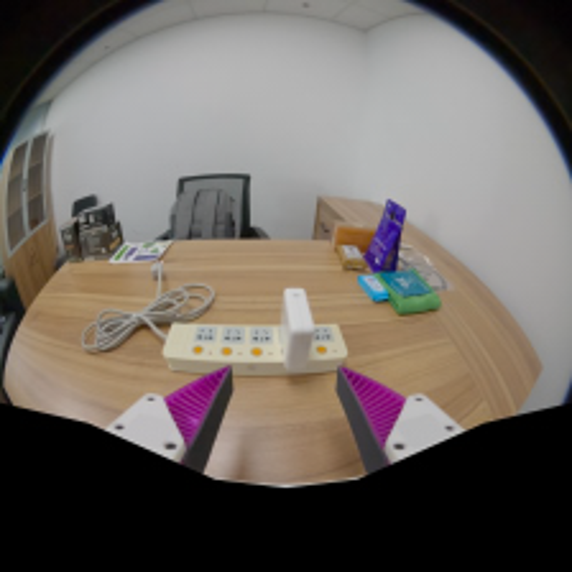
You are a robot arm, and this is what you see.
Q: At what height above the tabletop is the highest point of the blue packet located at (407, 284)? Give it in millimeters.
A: Measured up from the tabletop, the highest point of the blue packet located at (407, 284) is at 32 millimetres.
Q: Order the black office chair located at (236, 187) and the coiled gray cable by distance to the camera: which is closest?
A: Comparing the black office chair located at (236, 187) and the coiled gray cable, the smaller distance from the camera belongs to the coiled gray cable.
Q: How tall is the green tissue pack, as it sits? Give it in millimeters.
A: As it sits, the green tissue pack is 32 millimetres tall.
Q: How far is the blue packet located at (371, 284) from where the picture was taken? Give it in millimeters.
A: The distance from the camera to the blue packet located at (371, 284) is 484 millimetres.
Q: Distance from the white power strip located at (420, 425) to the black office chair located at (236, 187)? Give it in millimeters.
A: A string stretched from the black office chair located at (236, 187) to the white power strip located at (420, 425) would measure 1219 millimetres.
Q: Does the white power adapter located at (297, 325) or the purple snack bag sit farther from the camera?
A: From the camera's viewpoint, the farther of the white power adapter located at (297, 325) and the purple snack bag is the purple snack bag.
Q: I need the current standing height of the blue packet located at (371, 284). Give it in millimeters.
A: The blue packet located at (371, 284) stands 23 millimetres high.
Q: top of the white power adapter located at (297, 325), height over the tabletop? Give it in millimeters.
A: Measured up from the tabletop, the highest point of the white power adapter located at (297, 325) is at 115 millimetres.
